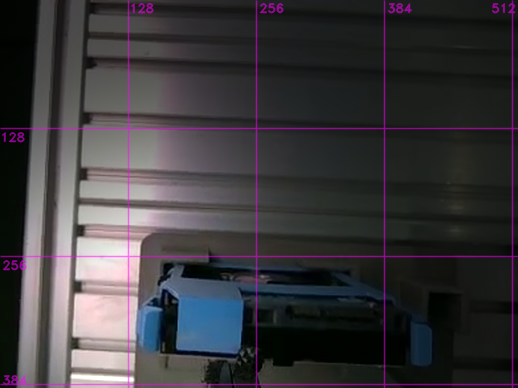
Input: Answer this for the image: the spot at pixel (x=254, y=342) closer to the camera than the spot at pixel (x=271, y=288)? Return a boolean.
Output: true
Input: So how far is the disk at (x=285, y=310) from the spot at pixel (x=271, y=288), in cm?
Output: 3.8 centimeters
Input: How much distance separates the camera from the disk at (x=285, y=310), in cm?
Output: 21.9 centimeters
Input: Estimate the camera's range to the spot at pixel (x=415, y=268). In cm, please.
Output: 37.6 centimeters
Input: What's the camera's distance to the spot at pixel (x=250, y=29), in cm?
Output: 37.0 centimeters
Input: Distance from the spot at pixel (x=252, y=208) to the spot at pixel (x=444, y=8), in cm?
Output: 19.7 centimeters
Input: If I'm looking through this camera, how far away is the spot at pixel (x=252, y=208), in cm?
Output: 37.1 centimeters
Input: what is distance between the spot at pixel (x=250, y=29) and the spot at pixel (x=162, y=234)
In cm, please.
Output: 15.8 centimeters
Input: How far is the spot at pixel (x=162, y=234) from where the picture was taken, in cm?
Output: 36.0 centimeters
